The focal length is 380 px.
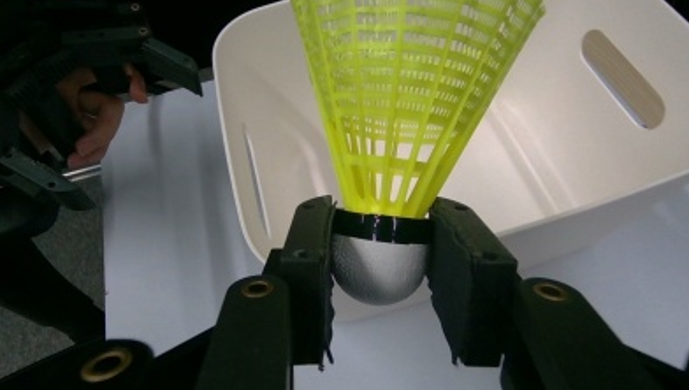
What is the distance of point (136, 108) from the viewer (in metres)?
0.401

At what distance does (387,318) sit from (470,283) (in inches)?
9.17

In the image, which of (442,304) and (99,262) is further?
(99,262)

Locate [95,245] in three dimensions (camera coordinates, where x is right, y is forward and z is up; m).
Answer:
(-0.702, 1.067, -0.142)

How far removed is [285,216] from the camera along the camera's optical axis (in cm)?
29.7

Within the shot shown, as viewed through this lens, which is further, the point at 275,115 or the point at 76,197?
the point at 275,115

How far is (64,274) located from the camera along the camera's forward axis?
1034 mm

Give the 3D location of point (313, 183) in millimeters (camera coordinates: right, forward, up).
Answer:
(-28, 345, 10)

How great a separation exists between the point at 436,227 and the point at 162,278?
29.2cm

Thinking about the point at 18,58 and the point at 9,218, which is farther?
the point at 9,218

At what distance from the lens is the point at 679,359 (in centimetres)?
26.7

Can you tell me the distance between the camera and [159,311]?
30.4 centimetres

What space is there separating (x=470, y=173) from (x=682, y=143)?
146 mm

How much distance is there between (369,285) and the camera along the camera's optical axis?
9.0 centimetres

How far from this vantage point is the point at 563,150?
32.1 cm

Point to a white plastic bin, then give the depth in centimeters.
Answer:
(531, 176), 33.5 centimeters

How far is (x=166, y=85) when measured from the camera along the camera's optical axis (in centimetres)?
40.8

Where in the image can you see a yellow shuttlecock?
[410,101]

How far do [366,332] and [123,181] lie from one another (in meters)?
0.266
